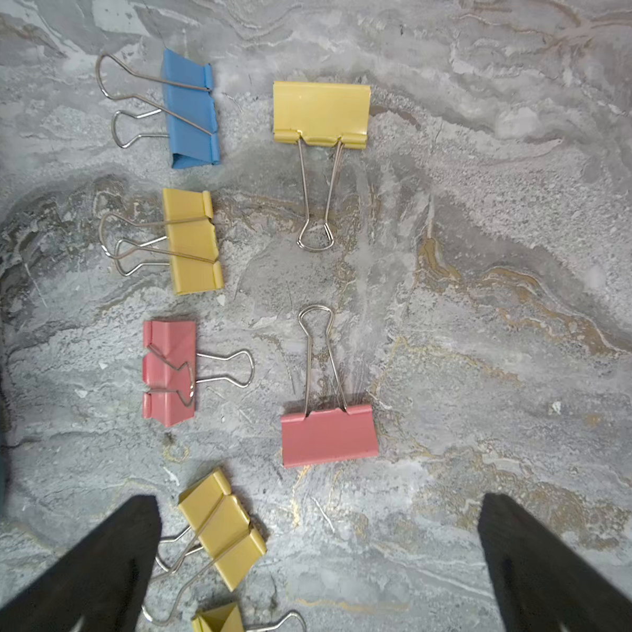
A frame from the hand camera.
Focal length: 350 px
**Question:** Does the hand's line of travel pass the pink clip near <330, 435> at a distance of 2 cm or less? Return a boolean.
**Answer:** false

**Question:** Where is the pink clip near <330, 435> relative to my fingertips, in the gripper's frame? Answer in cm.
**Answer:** right by 0.3 cm, down by 5.3 cm, forward by 8.1 cm

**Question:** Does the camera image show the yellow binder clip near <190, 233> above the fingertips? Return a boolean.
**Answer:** true

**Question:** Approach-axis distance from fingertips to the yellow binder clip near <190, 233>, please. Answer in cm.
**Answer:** 12.3 cm

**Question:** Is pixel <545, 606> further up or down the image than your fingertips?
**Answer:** down

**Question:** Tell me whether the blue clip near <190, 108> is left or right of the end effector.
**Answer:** left

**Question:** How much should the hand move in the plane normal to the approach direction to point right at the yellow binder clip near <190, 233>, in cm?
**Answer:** left by 7.2 cm, up by 3.8 cm

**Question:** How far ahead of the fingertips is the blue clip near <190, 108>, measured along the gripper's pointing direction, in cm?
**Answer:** 15.2 cm

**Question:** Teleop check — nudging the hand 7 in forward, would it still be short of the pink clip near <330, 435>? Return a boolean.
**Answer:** false

